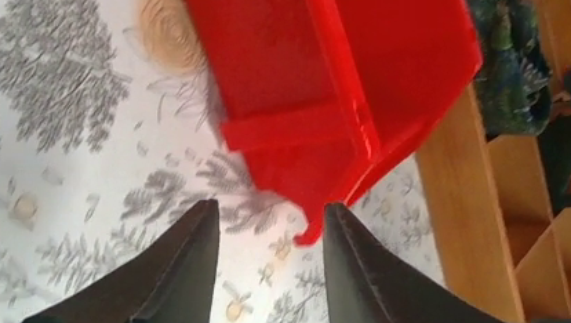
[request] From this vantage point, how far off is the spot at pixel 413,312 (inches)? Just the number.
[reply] 3.2
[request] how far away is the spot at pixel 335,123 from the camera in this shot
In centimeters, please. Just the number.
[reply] 22.6
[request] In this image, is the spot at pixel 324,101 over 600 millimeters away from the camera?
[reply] no
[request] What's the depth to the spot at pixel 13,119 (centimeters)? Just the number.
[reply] 20.3
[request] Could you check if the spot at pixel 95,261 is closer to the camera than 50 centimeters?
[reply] yes
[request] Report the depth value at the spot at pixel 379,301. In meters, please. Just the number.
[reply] 0.086
